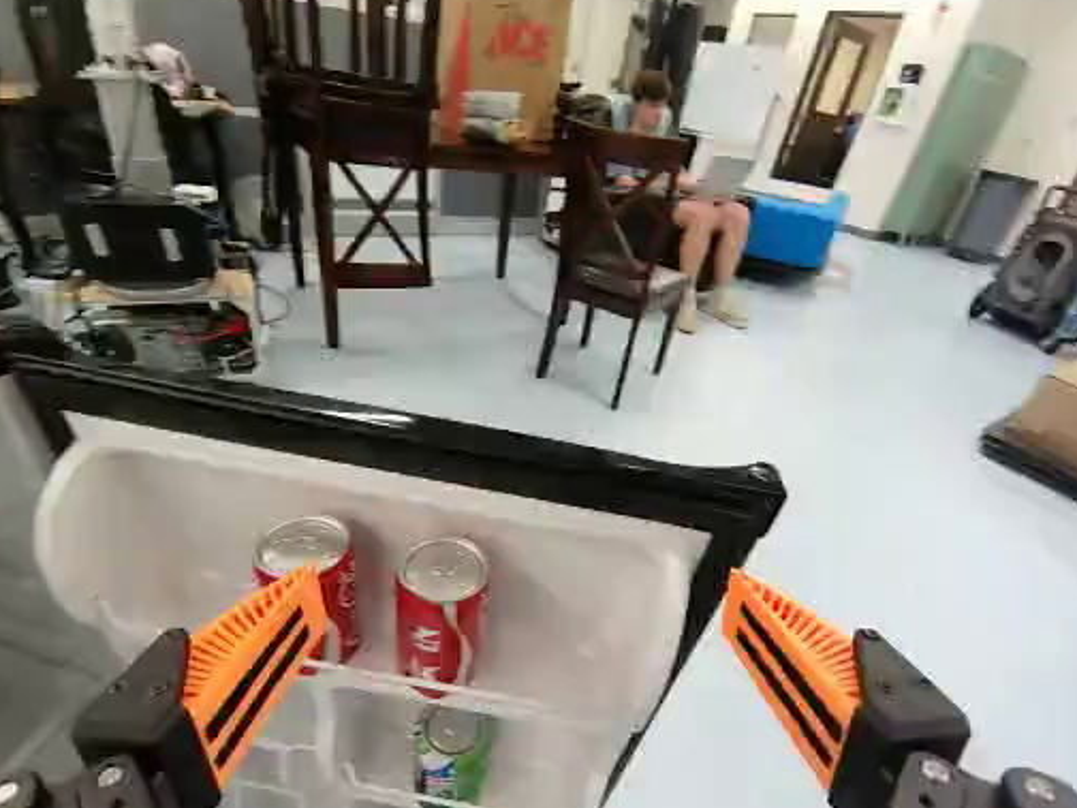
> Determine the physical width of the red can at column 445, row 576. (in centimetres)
4.8cm.
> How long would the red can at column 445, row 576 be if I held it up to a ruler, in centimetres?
8.8cm.
